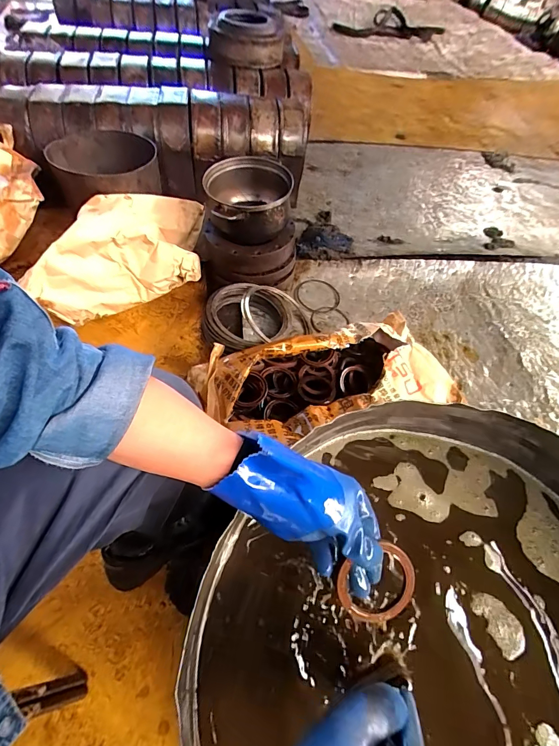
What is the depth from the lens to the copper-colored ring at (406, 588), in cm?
39.6
